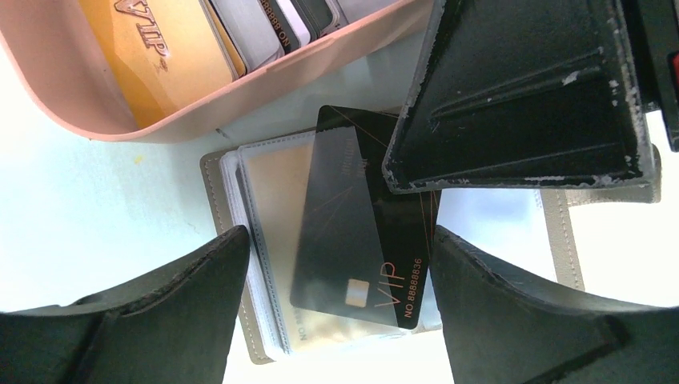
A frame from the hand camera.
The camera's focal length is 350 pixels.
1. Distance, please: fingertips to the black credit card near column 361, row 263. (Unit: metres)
0.016 metres.
